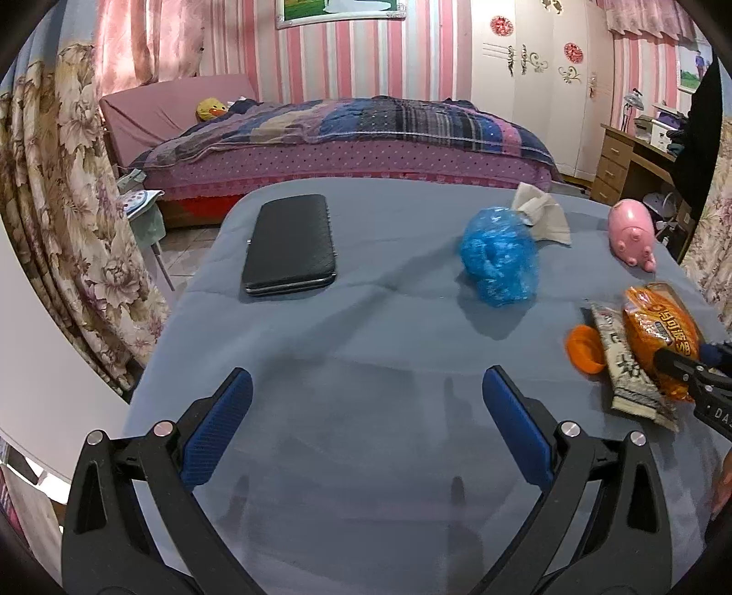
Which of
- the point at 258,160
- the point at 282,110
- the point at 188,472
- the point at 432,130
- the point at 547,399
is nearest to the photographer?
the point at 188,472

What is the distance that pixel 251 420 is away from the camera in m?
0.138

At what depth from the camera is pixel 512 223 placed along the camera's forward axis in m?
0.202

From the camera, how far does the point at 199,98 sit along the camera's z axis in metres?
1.590

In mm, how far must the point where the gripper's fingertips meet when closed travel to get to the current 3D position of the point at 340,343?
52

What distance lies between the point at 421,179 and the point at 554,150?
2001mm

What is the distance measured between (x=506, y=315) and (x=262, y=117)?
66.16 inches

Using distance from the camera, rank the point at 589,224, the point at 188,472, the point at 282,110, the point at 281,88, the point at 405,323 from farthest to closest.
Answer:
1. the point at 281,88
2. the point at 282,110
3. the point at 589,224
4. the point at 405,323
5. the point at 188,472

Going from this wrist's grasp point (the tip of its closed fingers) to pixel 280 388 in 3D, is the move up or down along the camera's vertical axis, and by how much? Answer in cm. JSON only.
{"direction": "down", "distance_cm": 2.3}

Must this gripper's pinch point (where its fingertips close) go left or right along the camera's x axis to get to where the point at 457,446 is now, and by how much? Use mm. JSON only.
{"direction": "right", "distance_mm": 49}

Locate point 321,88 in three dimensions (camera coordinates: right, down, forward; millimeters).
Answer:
(-461, -2130, 2397)

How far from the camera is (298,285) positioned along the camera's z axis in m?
0.217

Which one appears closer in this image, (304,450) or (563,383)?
(304,450)

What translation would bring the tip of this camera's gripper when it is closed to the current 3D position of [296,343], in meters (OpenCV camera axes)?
(-0.044, -0.002, 0.045)

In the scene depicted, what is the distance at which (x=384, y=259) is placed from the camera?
0.787ft

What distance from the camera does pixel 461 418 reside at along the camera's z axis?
0.459 feet

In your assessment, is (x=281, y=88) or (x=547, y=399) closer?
(x=547, y=399)

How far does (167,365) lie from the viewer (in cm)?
16.4

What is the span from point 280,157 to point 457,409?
1184 millimetres

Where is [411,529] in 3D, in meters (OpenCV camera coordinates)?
(0.021, 0.111, 0.095)

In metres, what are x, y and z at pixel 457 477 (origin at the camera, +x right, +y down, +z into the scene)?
(0.046, 0.093, 0.114)

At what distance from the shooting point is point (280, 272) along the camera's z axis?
0.724 ft

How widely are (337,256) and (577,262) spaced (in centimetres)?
26.2

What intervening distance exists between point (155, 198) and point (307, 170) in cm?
63.2

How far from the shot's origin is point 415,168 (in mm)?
1052

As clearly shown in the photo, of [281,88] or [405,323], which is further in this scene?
[281,88]

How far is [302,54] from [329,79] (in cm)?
43.9
